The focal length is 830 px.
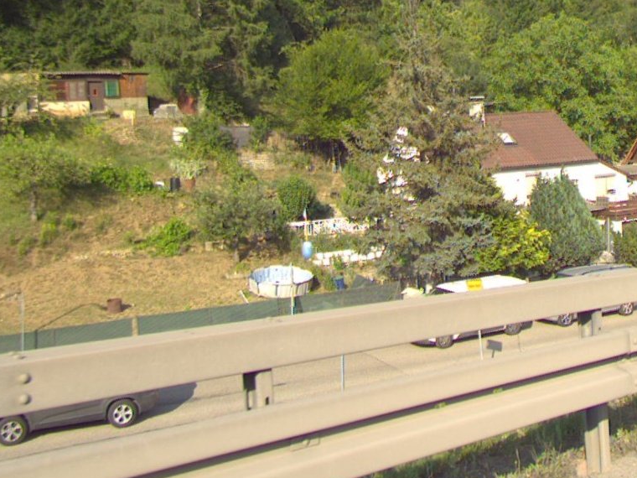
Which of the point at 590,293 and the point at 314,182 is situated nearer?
the point at 590,293

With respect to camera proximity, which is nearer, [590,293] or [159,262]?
[590,293]

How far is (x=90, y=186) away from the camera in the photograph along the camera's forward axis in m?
45.3

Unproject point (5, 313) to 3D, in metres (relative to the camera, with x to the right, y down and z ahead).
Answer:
(-12.40, 2.76, 35.06)

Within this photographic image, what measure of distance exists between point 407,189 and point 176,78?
29.0 meters

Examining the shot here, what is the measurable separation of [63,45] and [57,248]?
24732 mm

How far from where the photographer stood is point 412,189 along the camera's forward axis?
33.0 m

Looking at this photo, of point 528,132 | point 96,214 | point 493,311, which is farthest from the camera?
point 528,132

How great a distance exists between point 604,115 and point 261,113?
80.8ft

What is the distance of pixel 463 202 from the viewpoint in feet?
109

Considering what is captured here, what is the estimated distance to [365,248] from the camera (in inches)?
1409

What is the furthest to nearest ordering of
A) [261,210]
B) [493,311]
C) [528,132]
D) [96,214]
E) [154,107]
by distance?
[154,107] → [528,132] → [96,214] → [261,210] → [493,311]

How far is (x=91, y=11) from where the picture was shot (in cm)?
6229

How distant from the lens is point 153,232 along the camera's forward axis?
140ft

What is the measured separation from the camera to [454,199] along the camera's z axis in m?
31.1

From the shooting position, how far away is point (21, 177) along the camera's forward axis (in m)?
39.8

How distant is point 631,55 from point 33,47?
43721 millimetres

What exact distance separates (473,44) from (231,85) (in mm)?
25062

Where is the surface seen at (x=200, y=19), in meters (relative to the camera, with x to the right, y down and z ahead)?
(-7.53, -13.53, 53.37)

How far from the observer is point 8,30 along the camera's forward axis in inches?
2289

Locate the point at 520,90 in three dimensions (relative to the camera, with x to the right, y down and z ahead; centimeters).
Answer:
(1498, -1044, 5975)

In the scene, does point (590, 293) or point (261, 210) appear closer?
point (590, 293)

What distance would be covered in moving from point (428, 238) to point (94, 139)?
85.8 feet
